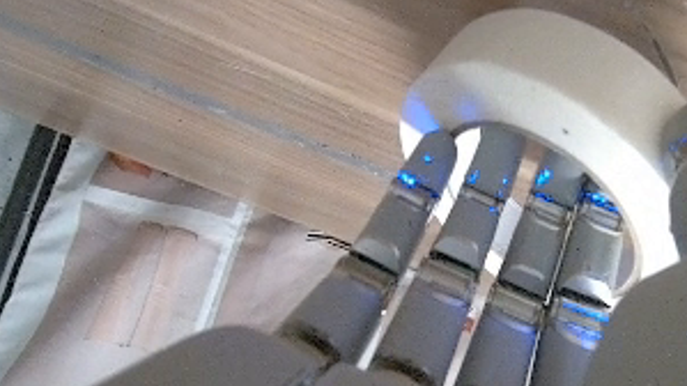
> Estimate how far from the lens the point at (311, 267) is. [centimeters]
62.8cm.
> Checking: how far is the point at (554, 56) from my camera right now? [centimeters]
12.7cm.
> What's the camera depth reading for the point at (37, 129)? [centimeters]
72.3cm.
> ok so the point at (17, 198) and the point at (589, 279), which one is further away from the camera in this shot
The point at (17, 198).
